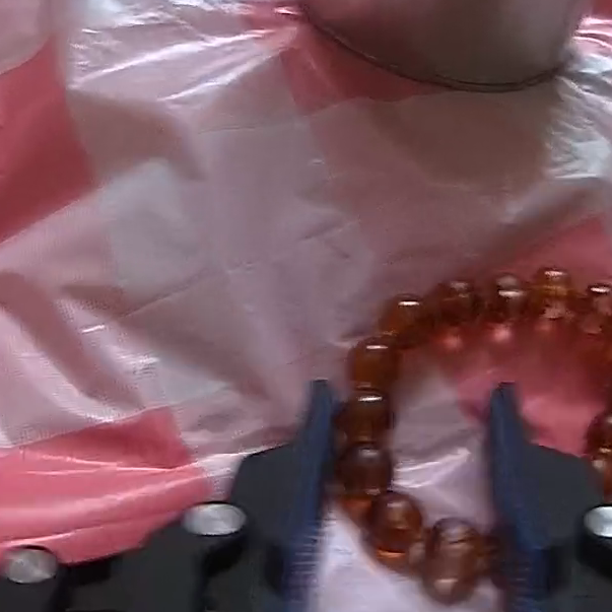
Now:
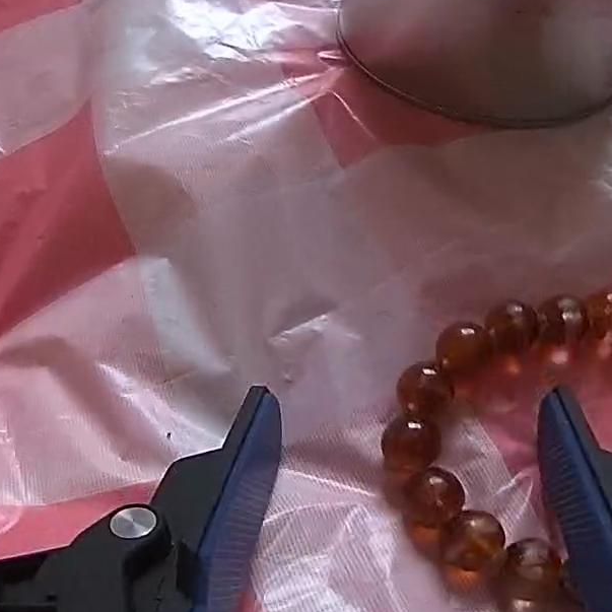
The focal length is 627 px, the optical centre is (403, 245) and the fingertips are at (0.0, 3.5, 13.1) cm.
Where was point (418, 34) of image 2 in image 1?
out of view
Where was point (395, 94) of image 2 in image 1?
[352, 51]
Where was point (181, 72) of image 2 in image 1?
[145, 15]
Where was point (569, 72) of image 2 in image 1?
[520, 42]
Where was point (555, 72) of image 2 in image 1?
[507, 41]
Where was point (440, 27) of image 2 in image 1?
out of view
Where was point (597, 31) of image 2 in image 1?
[550, 5]
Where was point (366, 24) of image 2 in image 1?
out of view
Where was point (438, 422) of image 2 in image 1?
[392, 390]
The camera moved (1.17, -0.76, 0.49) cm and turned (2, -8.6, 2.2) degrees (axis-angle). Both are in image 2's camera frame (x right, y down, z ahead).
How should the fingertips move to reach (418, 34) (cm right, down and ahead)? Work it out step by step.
In image 1: out of view, so can't triangulate
Depth ≈ 15.8 cm
Right of the camera ≈ 0.4 cm
Down from the camera ≈ -5.5 cm
From the fingertips = (right, down, depth) − fingertips = (0.4, -5.5, 15.8) − (0.0, 3.5, 13.1) = (0.4, -9.0, 2.7) cm
Between the fingers? no
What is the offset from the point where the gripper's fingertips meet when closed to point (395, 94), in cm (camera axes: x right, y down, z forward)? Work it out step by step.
In image 1: (352, 51)
Lens distortion: small
With the camera's turn undone = (352, 51) rotated by (-2, 8.6, -2.2) degrees = (439, 75)
Disparity in x = 439 − 395 = 44 px
Pixels from centre = 439 − 403 = 36 px
Depth = (focal length × move right − pixels from centre × move ahead) ÷ disparity = (627 × 1.17 − 36 × 0.49) ÷ 44 = (733.59 − 17.64) ÷ 44 = 715.95 ÷ 44 = 16.3 cm
Right of the camera = (x − centre x) × depth ÷ focal length = (395 − 403) × 16.3 ÷ 627 = -0.2 cm
Down from the camera = (y − centre y) × depth ÷ focal length = (94 − 245) × 16.3 ÷ 627 = -3.9 cm
From the fingertips = (right, down, depth) − fingertips = (-0.2, -3.9, 16.3) − (0.0, 3.5, 13.1) = (-0.2, -7.4, 3.2) cm
Between the fingers? no
